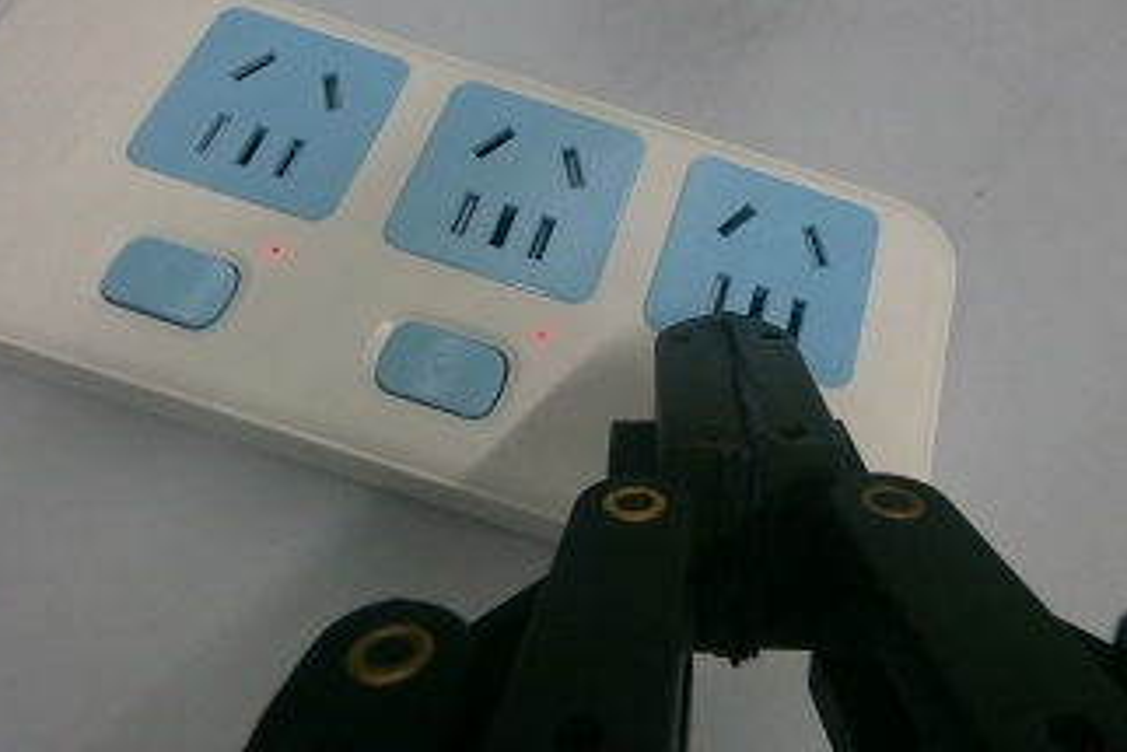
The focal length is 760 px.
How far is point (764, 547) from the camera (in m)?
0.080
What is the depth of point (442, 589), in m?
0.126
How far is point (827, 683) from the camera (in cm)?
7.6
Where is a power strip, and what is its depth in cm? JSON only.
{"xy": [309, 236], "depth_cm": 11.5}
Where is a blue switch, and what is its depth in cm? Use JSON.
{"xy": [442, 372], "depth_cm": 11.0}
